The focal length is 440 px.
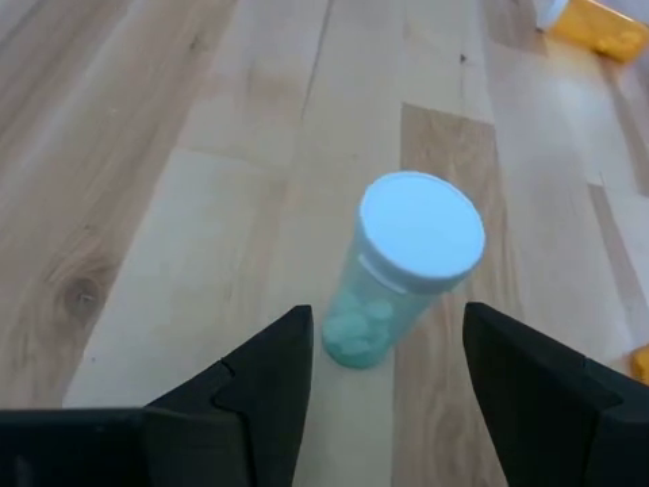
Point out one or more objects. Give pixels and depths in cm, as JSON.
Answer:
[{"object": "pale green medicine bottle", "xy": [404, 264], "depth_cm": 7.9}]

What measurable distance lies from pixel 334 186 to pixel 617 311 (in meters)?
0.12

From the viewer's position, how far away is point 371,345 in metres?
0.11

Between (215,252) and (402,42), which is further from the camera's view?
(402,42)

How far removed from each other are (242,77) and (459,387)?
15.3 cm

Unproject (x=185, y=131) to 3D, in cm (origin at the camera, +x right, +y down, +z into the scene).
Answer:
(-5.3, -4.3, 17.1)

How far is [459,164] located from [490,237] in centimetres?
3.8

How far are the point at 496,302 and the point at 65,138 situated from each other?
164mm

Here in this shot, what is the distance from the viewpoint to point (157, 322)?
0.13 meters

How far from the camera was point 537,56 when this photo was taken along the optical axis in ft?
0.82

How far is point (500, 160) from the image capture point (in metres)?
0.19

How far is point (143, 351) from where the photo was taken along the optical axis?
0.12 m

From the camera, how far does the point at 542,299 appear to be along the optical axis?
15.6cm

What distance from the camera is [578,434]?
0.195 feet

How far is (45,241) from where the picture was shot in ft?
0.45

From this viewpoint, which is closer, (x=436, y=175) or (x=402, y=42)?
(x=436, y=175)

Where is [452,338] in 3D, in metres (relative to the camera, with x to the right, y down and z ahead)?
(0.042, 0.031, 0.142)

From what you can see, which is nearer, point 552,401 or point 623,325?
point 552,401
